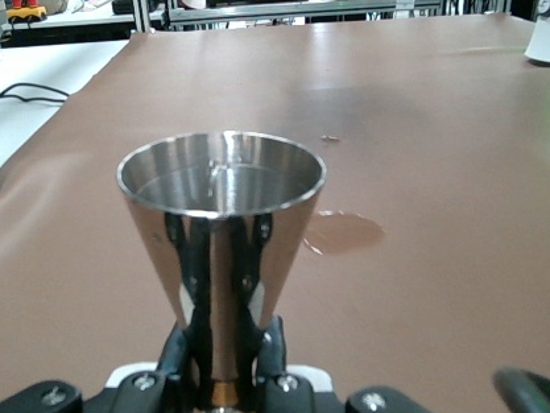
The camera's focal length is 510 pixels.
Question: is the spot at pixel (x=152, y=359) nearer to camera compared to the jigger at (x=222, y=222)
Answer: No.

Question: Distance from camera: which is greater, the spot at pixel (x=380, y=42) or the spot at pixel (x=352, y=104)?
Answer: The spot at pixel (x=380, y=42).

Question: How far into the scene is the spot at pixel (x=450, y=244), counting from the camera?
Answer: 48.6 cm.

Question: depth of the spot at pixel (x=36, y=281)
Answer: 45.9 cm.

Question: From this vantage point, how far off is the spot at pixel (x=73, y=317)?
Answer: 41.6 cm.

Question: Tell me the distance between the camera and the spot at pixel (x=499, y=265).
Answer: 45.4 cm.

